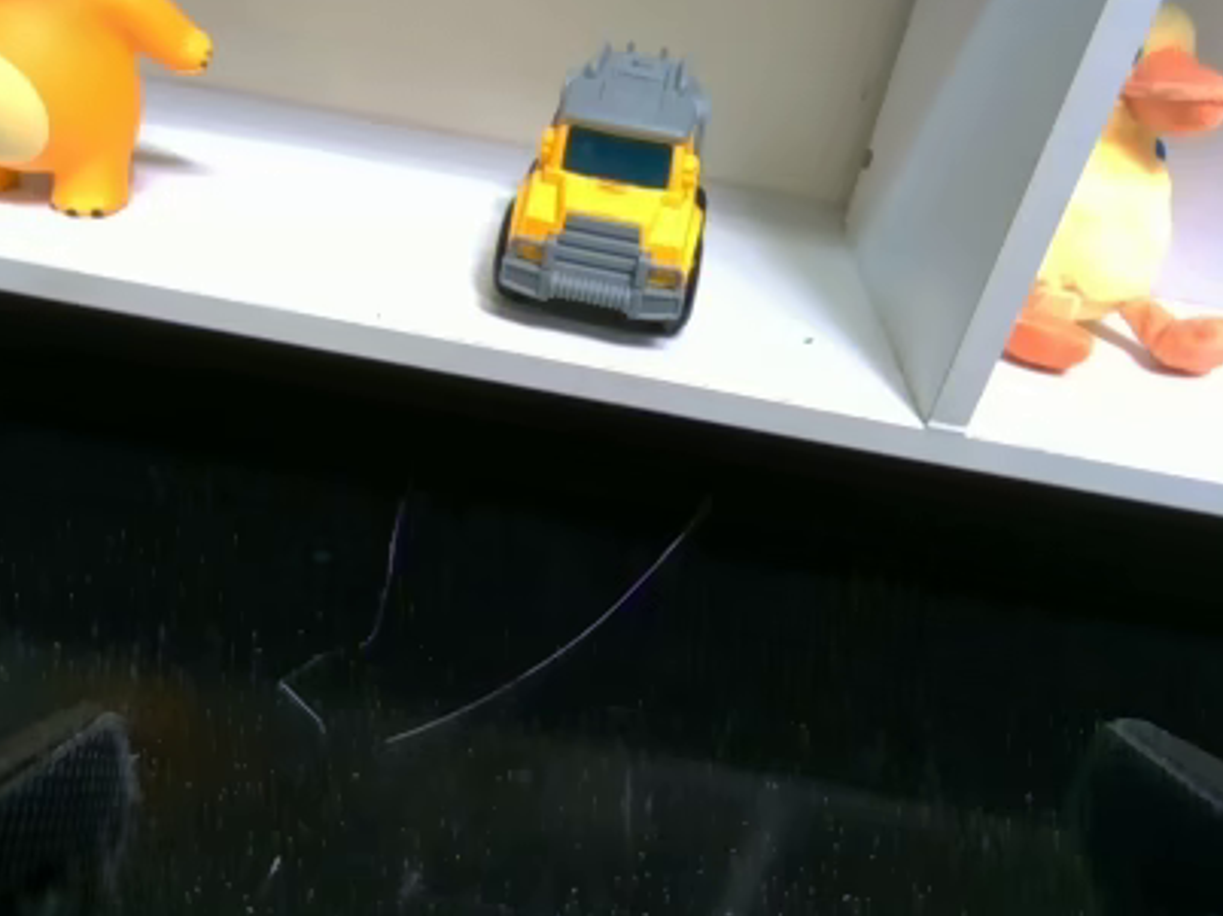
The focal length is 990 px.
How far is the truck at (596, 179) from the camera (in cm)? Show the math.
Actual size ≈ 5.1 cm
Opposite edges: (534, 164), (703, 206)
Apparent size = √((703 - 534)² + (206 - 164)²) = 174 px
Depth = focal length × actual size / apparent size = 990 × 5.1 / 174 = 29.0 cm
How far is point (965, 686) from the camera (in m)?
0.352
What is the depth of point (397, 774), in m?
0.281
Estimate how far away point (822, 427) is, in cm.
29.7
